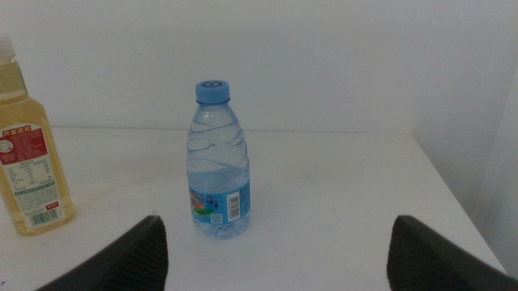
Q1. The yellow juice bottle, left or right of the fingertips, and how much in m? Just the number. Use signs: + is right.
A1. -0.239

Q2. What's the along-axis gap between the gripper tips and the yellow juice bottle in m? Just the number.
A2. 0.239

